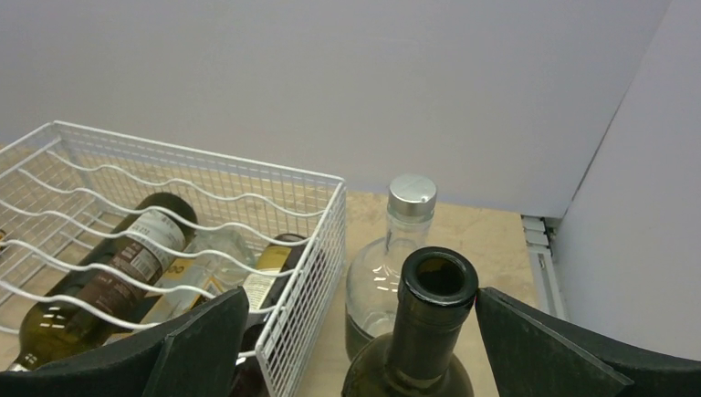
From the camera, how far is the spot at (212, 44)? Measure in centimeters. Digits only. 52.9
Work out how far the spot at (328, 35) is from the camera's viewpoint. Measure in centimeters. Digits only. 49.2
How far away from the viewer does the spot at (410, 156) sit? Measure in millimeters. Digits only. 586
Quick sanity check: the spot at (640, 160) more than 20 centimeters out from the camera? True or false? True.
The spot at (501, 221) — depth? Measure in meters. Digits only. 0.592
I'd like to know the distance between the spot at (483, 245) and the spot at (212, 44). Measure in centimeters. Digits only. 46.1
